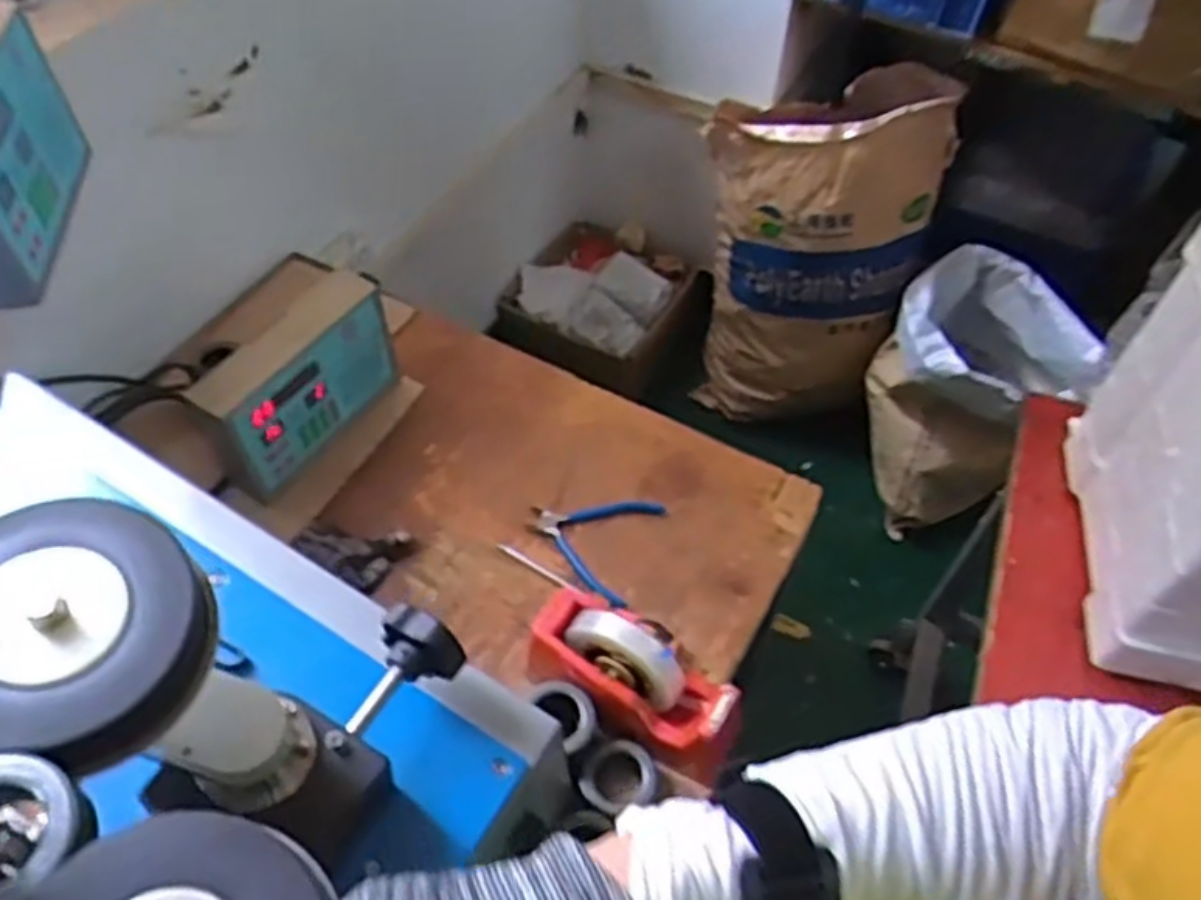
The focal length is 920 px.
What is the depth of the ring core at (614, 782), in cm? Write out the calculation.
Edges: (578, 778), (660, 778)
True size across the line of sight ≈ 7.4 cm
Size in pixels = 660 - 578 = 82 px
Distance from the camera = focal length × true size / size in pixels = 920 × 7.4 / 82 = 83.0 cm
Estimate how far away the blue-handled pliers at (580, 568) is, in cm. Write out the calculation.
Edges: (532, 512), (667, 512)
True size across the line of sight ≈ 14.8 cm
Size in pixels = 667 - 532 = 135 px
Distance from the camera = focal length × true size / size in pixels = 920 × 14.8 / 135 = 100.9 cm
